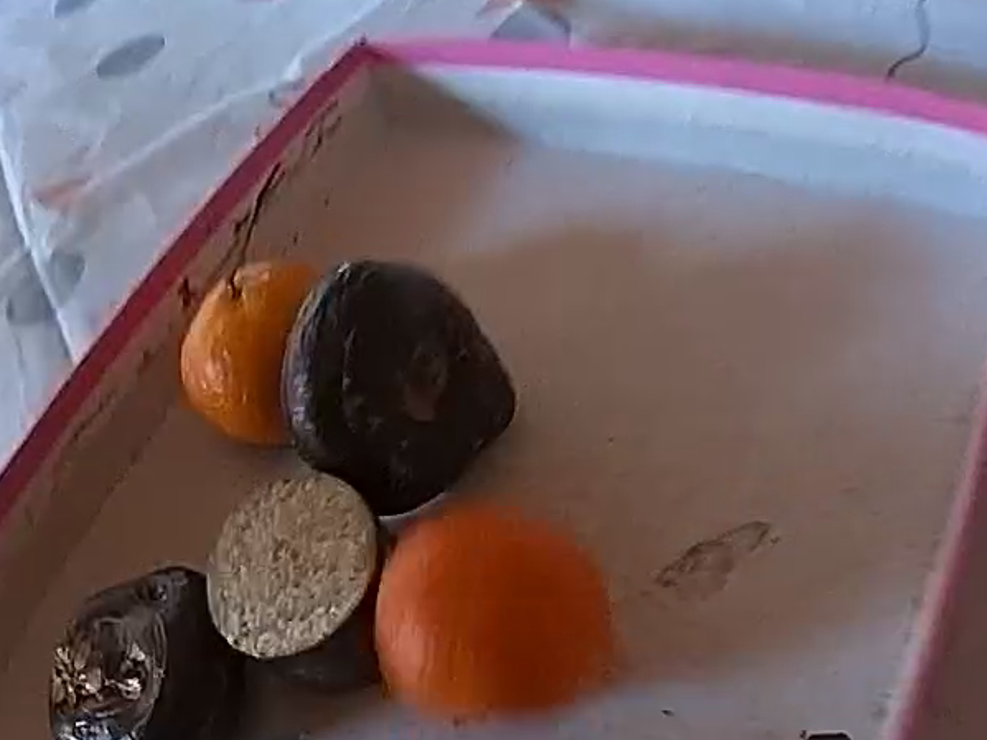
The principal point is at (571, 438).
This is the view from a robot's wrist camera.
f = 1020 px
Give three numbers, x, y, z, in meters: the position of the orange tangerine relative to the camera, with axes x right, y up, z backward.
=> (-0.009, -0.020, -0.159)
